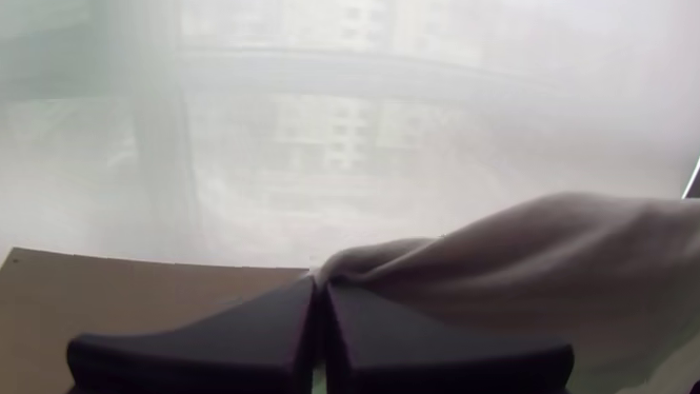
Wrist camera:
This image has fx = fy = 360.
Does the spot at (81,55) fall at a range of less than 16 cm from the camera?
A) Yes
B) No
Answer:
B) No
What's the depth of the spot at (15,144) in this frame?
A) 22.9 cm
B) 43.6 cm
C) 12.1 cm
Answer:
B) 43.6 cm
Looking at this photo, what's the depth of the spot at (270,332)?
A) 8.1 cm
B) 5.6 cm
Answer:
B) 5.6 cm
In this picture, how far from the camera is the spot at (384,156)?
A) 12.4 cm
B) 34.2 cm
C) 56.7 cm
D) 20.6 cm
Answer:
C) 56.7 cm
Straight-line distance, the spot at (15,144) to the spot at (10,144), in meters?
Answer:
0.014 m
